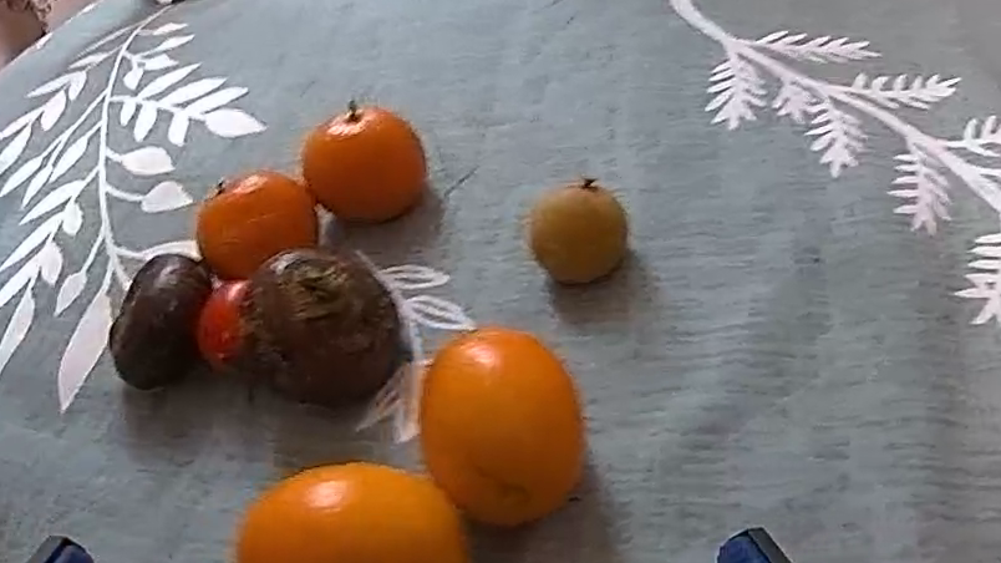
Operator: A person stands opposite the camera, facing it. Is 'reach left from the small brown fruit seen at (x=579, y=227)' the right advice for getting the tomato seen at (x=219, y=328)?
(a) no
(b) yes
Robot: (a)
Operator: To make the small brown fruit seen at (x=579, y=227)'s bounding box enclose the tomato seen at (x=219, y=328) as well, do you extend it on the left or right side?
(a) left
(b) right
Robot: (a)
Operator: If objects were handed over in order from the top of the image to the bottom, which of the small brown fruit seen at (x=579, y=227) or the tomato seen at (x=219, y=328) would be handed over first?
(a) the tomato
(b) the small brown fruit
Robot: (b)
Operator: If the robot collected items in top-down order as shown in the photo, which of the small brown fruit seen at (x=579, y=227) or the tomato seen at (x=219, y=328) would be collected later?
(a) the tomato
(b) the small brown fruit
Robot: (a)
